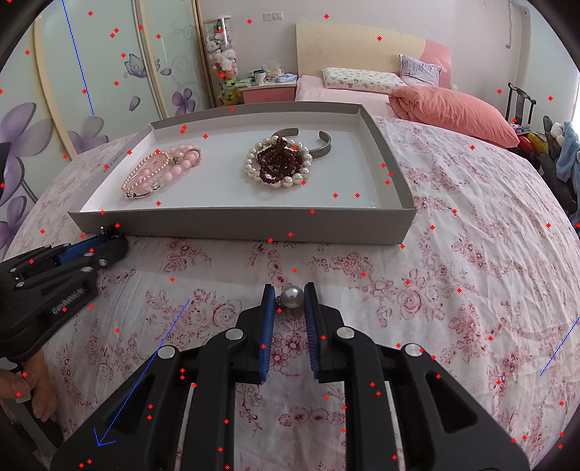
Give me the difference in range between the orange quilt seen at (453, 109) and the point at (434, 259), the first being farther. About 57.3 centimeters
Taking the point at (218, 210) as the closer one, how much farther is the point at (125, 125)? About 78.7 centimeters
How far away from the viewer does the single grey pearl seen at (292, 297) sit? About 11.7 centimeters
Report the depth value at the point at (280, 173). About 18.7 centimeters
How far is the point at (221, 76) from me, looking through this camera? About 156.9 centimeters
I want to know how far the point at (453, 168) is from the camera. About 21.0 centimeters
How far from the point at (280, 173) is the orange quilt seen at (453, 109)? About 108.0 centimeters
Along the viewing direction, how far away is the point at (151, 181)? About 20.2 centimeters
